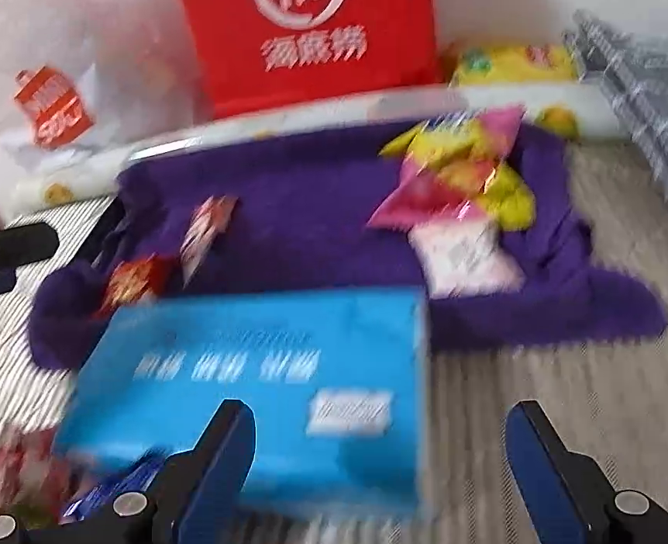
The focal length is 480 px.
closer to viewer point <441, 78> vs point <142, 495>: point <142, 495>
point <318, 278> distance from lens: 29 cm
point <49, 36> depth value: 36 cm
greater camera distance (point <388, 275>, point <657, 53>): point <657, 53>
